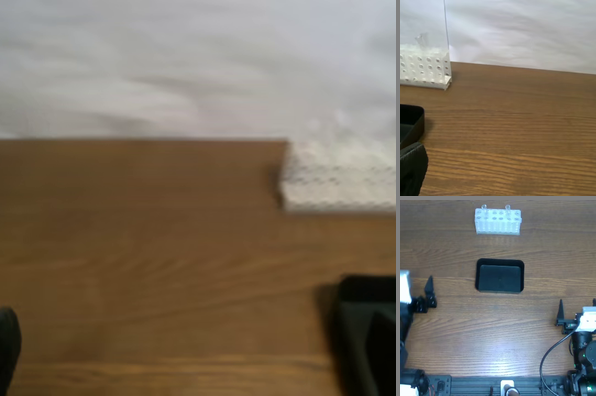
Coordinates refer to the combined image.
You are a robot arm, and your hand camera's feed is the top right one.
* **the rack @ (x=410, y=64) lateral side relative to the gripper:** left
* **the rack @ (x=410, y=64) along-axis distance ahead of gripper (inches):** 13
